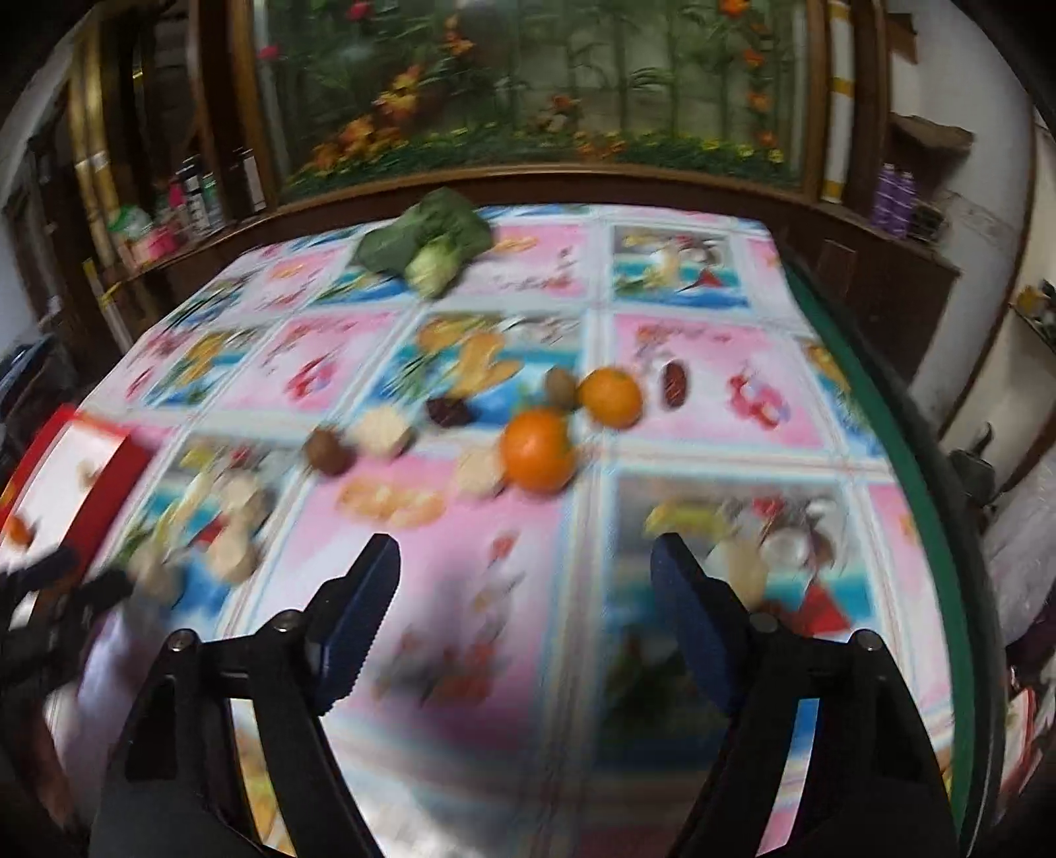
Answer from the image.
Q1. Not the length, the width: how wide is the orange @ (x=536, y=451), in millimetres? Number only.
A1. 27

